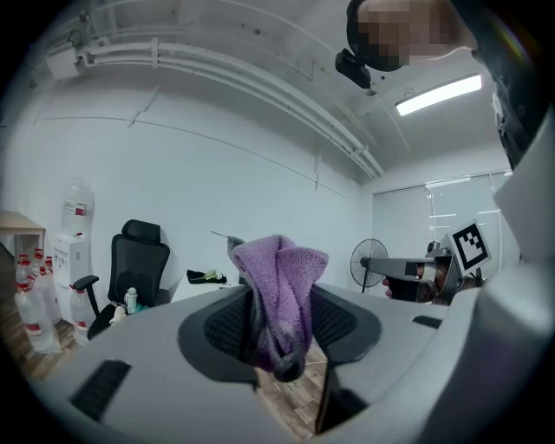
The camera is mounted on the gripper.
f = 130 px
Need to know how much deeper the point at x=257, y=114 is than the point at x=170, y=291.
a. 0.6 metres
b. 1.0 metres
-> a
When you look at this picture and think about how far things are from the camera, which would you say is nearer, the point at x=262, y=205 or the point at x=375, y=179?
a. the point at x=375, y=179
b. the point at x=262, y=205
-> b
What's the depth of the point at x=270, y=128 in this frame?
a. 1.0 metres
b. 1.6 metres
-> b
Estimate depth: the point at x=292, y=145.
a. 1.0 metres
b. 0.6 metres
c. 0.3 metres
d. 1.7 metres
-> d
